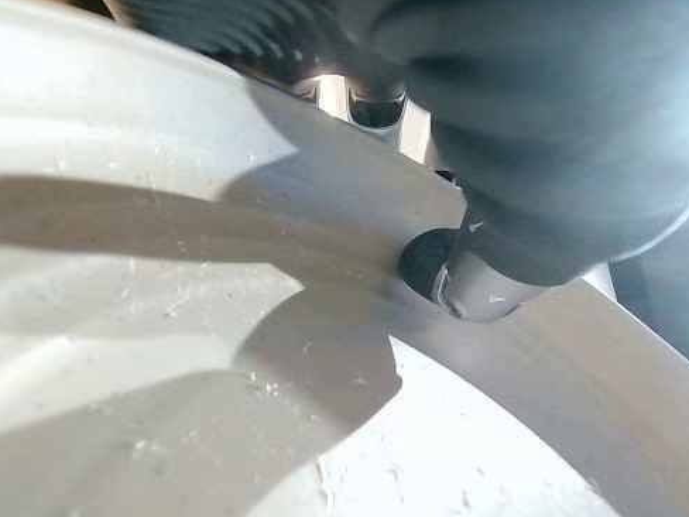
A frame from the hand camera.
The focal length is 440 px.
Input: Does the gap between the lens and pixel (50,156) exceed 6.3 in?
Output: no
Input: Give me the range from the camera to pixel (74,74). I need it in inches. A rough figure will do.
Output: ~3 in
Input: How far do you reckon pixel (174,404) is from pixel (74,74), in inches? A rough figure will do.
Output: ~2 in
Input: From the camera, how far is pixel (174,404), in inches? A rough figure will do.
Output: ~2 in
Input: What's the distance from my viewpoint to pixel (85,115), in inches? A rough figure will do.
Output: ~3 in
